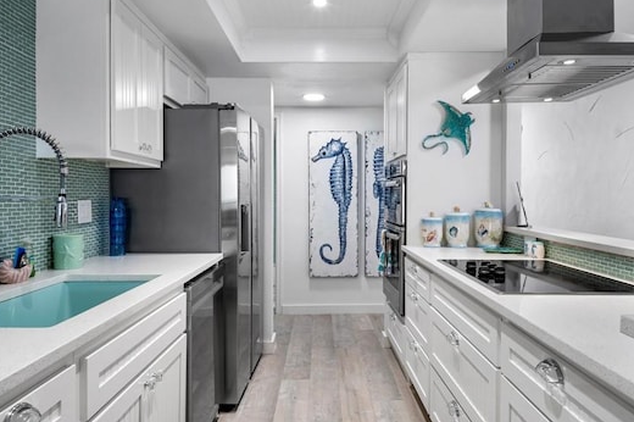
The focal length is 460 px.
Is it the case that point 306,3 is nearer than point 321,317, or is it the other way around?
point 306,3

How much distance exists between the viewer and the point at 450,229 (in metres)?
3.07

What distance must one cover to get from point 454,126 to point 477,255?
0.98 metres

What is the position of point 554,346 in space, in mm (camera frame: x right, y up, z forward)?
(569, -326, 1085)

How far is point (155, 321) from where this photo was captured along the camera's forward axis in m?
1.62

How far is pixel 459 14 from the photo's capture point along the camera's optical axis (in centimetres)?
249

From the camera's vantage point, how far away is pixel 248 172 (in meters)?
2.98

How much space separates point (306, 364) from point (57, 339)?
8.58 feet

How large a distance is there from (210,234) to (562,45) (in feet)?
6.23

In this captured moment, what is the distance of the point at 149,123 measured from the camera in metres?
2.40

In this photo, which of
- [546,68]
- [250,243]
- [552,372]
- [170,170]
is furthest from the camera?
[250,243]

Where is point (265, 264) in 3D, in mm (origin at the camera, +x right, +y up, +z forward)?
(-417, -428, 3682)

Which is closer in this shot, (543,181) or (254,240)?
(254,240)

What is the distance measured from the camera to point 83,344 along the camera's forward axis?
1.14 metres

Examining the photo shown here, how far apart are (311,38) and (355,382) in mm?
2449

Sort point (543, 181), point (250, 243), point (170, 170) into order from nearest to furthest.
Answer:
point (170, 170) → point (250, 243) → point (543, 181)

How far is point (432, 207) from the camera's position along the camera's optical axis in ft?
10.4

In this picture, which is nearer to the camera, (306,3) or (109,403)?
(109,403)

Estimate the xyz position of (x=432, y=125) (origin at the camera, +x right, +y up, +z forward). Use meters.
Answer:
(0.80, 0.60, 3.17)

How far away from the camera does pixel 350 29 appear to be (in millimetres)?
3301

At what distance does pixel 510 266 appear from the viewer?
221cm

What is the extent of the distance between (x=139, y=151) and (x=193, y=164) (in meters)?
0.35

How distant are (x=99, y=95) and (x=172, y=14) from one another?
0.72 m
